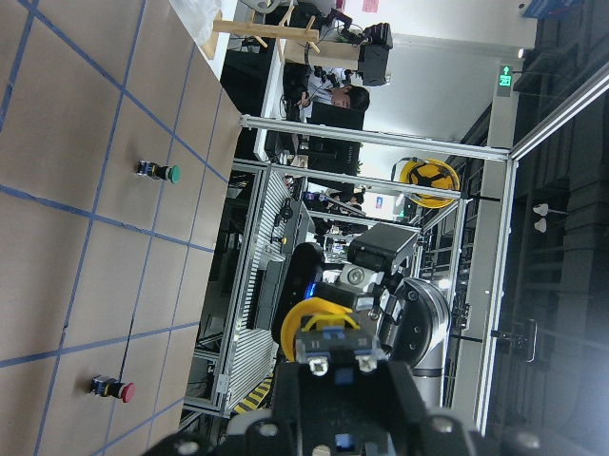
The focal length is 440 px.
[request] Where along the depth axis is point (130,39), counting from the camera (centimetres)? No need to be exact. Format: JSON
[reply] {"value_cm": 81}
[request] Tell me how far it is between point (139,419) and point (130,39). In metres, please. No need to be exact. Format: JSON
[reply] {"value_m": 0.90}
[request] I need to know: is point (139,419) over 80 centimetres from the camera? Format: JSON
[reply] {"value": true}
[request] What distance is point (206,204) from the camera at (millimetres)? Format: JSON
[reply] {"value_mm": 1340}
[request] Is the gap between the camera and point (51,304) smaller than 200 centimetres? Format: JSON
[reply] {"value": true}
